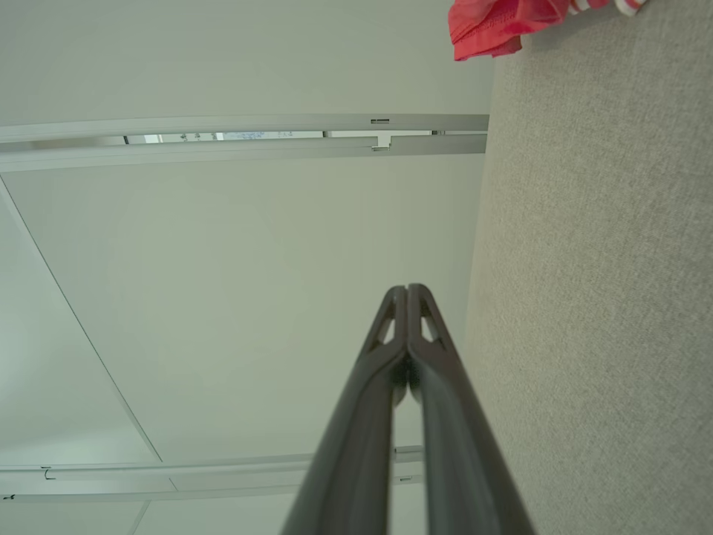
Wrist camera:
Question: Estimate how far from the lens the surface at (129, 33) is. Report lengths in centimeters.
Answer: The surface at (129, 33) sits 63.4cm from the camera.

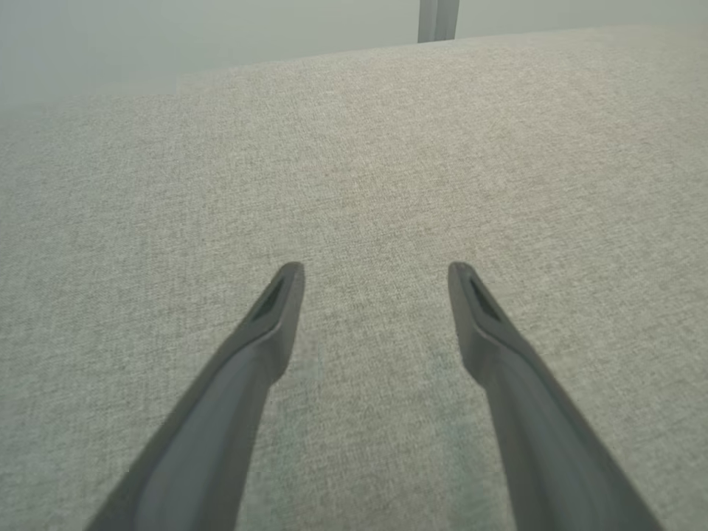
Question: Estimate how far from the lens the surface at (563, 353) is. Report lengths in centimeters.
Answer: The surface at (563, 353) sits 12.6cm from the camera.

